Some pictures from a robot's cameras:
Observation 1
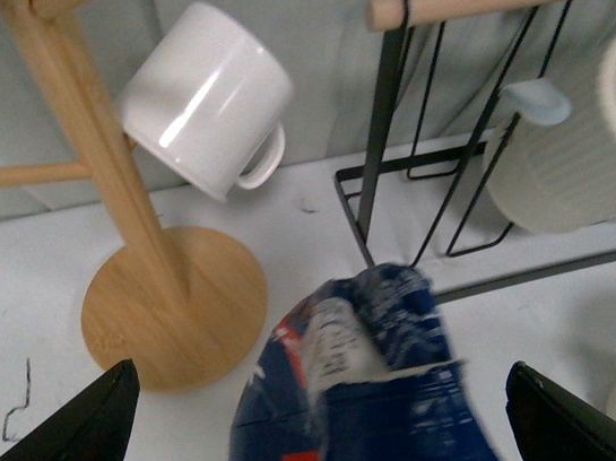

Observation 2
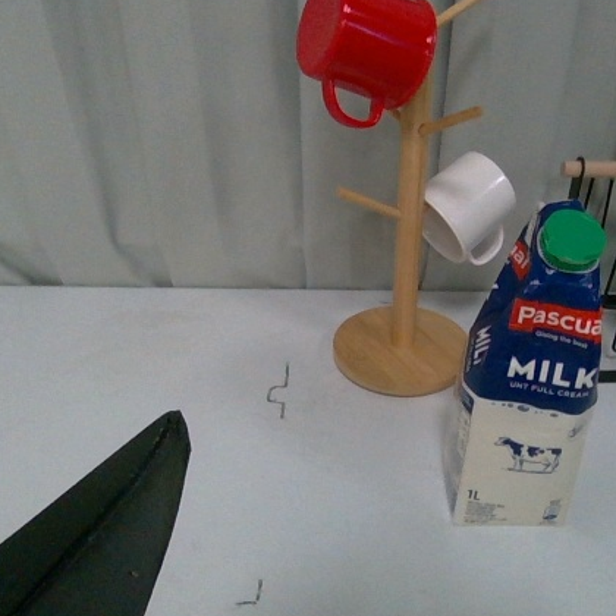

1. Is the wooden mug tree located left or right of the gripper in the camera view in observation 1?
left
